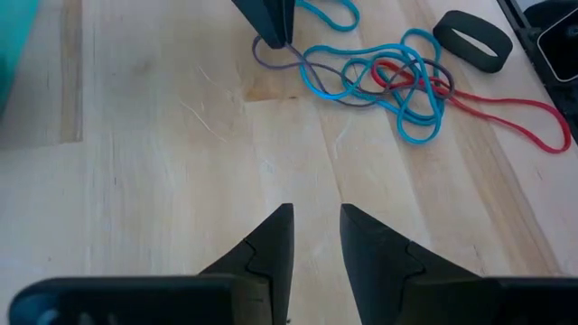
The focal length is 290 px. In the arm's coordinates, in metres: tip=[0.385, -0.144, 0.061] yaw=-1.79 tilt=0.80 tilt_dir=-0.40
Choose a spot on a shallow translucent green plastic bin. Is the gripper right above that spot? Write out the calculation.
Shallow translucent green plastic bin: pixel (19, 28)
Where the gripper would land: (293, 240)
Offset right in the picture ≈ -0.156 m
Offset up in the picture ≈ 0.106 m
Picture right, in the arm's axes = (cos(yaw), sin(yaw)) = (cos(-1.79), sin(-1.79)) = (-0.217, -0.976)
Picture up, in the arm's axes = (-sin(yaw), cos(yaw)) = (0.976, -0.217)
Move = offset right × picture right + offset up × picture up = -0.156 × (-0.217, -0.976) + 0.106 × (0.976, -0.217) = (0.137, 0.129) m
Target = tip + move = (0.385, -0.144) + (0.137, 0.129) = (0.522, -0.015) m
Distance to move = √(0.137² + 0.129²) = 0.188 m
Lined up (within 0.02 m)? 0.188 ≥ 0.02, so no
